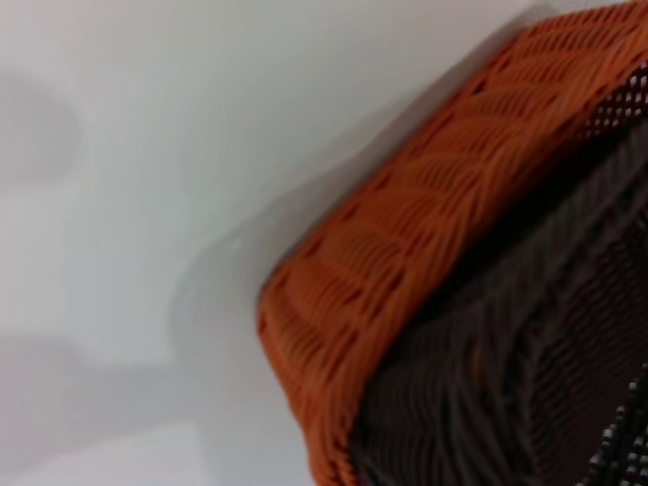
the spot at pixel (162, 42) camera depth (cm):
26.3
